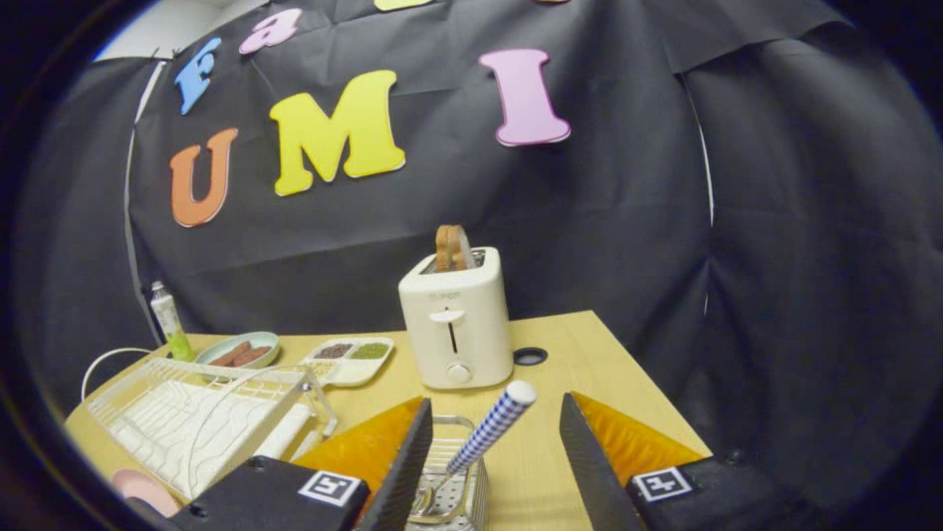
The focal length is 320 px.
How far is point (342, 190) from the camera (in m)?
0.66
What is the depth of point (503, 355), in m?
0.39
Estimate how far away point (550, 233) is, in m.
0.71
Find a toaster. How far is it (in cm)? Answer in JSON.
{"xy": [453, 299], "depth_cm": 35.0}
